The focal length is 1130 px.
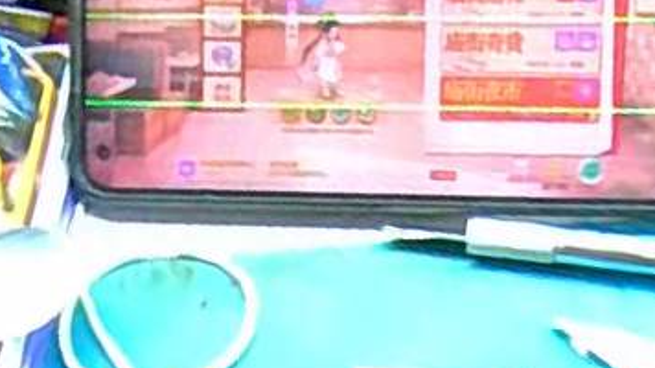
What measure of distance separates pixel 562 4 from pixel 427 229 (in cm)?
6.0

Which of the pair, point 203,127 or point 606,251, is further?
point 203,127

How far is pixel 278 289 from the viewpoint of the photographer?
0.843ft

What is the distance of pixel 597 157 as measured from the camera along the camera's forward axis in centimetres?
25.2

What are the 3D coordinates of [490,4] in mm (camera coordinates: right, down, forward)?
(37, -41, 255)

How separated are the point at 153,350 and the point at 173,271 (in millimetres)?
21

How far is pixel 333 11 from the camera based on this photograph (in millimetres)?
262

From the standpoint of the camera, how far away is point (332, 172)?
26.4cm

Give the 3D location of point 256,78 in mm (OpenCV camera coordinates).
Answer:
(-16, -25, 267)

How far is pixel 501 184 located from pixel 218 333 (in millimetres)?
72

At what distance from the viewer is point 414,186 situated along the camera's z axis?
0.26 m

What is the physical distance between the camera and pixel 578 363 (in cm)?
23.2

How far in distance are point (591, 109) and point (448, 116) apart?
0.108 feet

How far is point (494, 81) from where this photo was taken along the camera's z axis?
257 millimetres

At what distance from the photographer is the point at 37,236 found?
26.5 centimetres

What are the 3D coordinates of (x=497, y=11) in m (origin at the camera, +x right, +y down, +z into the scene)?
(0.039, -0.039, 0.255)

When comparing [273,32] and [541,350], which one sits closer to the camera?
[541,350]

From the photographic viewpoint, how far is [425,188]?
260mm

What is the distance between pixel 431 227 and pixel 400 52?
41 mm

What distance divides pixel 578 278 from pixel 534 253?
0.01 metres

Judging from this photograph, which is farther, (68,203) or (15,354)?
(68,203)
